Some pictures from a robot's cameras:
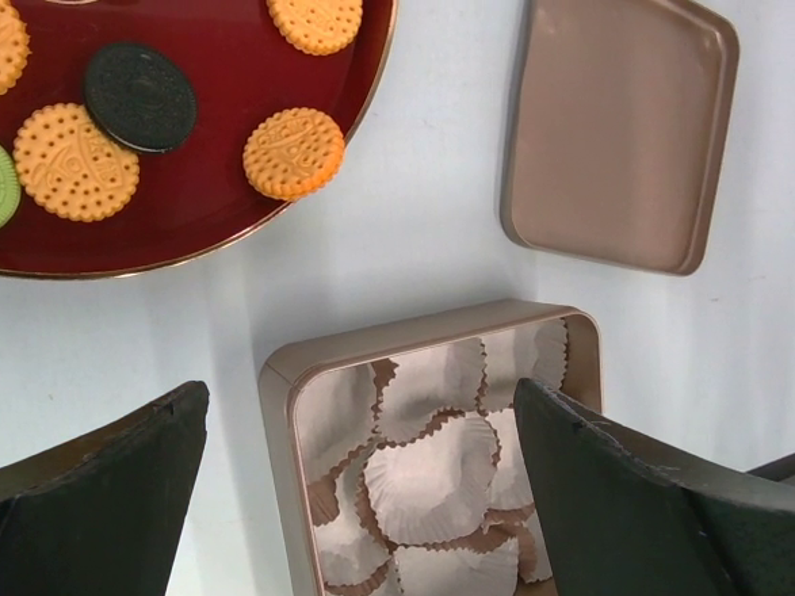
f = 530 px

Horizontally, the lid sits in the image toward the right.
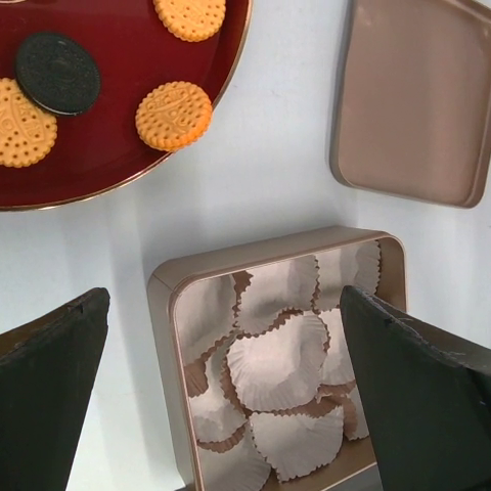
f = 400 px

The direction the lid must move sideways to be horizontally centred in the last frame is left.
